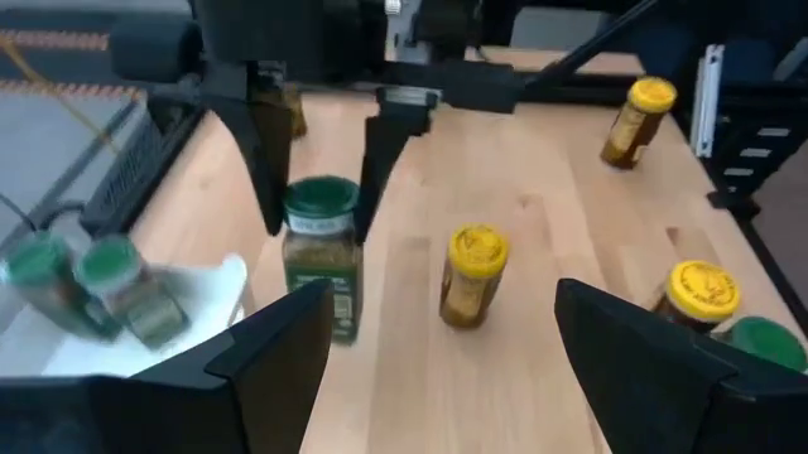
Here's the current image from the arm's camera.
What is the lateral distance, with direction, from the gripper tips to the green-lidded spice jar near (321, 250)?
Answer: About 0.056 m left, I think.
Suppose you drive the end effector forward by 0.2 m. Would you still come up short of the green-lidded spice jar near (321, 250)? Reply YES or NO.
Answer: NO
Is the closest approach of the TCP's axis to the lid near (477, 246) within 0.049 m? Reply YES or NO.
Answer: NO
